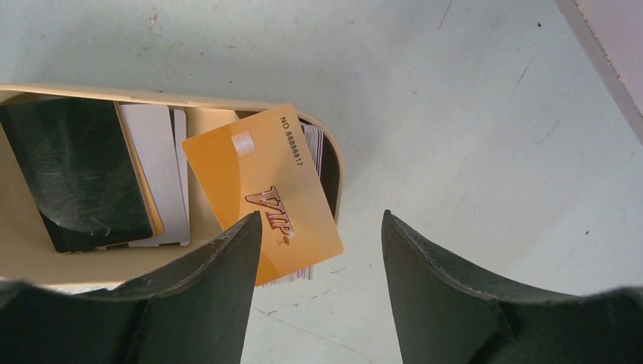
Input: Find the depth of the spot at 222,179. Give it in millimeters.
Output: 151 millimeters
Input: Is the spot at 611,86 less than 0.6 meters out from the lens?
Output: yes
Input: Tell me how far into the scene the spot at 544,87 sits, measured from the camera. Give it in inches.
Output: 9.6 inches
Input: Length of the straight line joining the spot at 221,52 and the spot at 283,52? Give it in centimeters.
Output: 3.6 centimeters
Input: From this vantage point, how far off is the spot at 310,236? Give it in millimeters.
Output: 168 millimeters
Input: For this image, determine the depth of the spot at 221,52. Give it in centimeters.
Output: 18.8 centimeters
